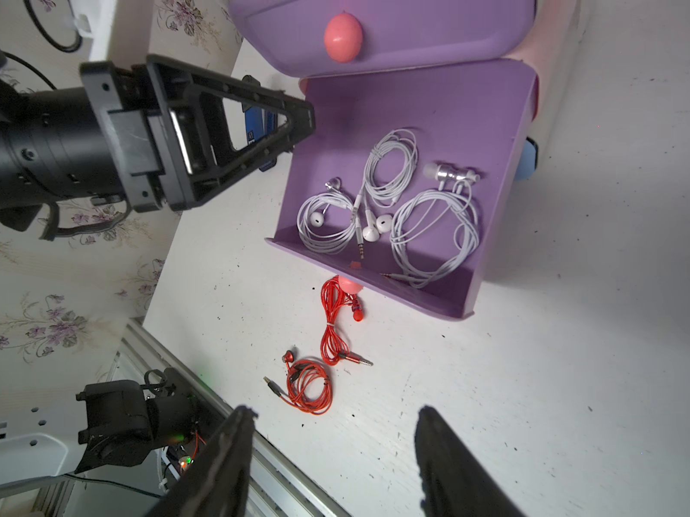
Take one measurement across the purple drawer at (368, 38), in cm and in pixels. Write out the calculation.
True span ≈ 17.9 cm
Endpoints: (246, 38), (522, 38)
Span in the image = 522 − 246 = 276 px
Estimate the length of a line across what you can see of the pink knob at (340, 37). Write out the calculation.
True span ≈ 2.3 cm
Endpoints: (324, 37), (362, 37)
Span in the image = 362 − 324 = 38 px
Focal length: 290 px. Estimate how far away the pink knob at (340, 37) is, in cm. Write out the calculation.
Distance = focal length × true span ÷ span in the image = 290 × 2.3 ÷ 38 = 17.6 cm
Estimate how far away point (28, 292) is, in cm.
51.4
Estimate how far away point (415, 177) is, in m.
0.258
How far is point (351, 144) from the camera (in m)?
0.291
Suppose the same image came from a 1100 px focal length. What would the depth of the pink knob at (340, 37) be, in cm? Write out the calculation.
Distance = focal length × true span ÷ span in the image = 1100 × 2.3 ÷ 38 = 66.6 cm
